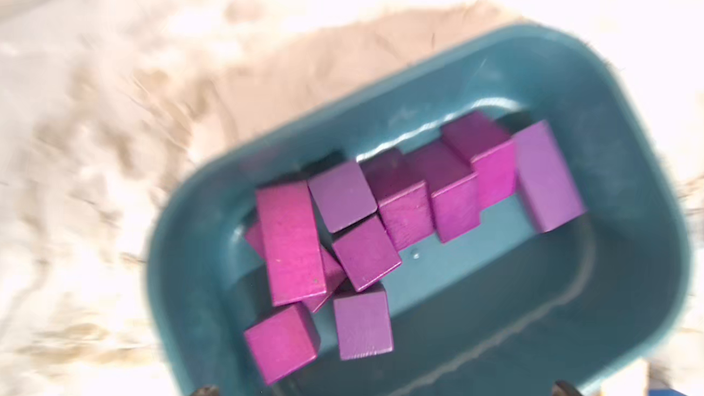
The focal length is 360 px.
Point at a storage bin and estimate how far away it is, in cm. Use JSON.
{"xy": [491, 325], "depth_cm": 22.6}
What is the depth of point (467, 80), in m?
0.209
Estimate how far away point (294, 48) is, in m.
0.229
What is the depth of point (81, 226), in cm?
20.8
